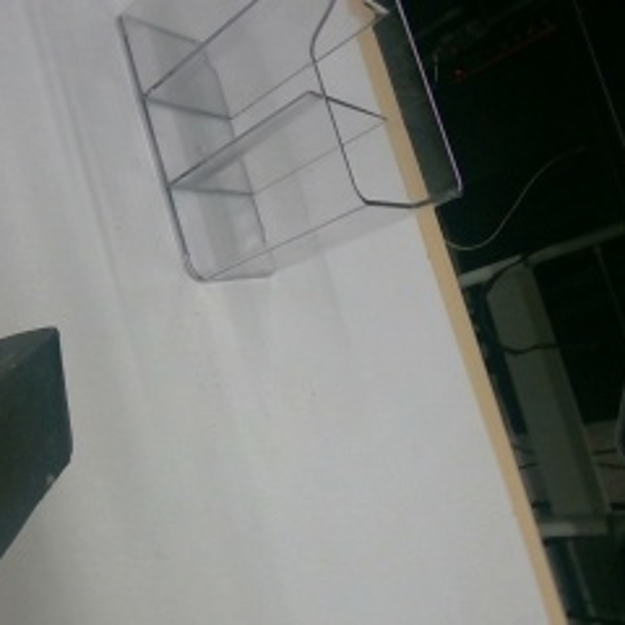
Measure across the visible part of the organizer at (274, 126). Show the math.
Physical span ≈ 11.6 cm
Edge pixels: (153, 151), (422, 77)
Span in the image = sqrt((422 - 153)^2 + (151 - 77)^2) = 279 px
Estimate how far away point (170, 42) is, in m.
0.266
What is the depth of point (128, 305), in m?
0.208
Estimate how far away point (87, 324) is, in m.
0.192
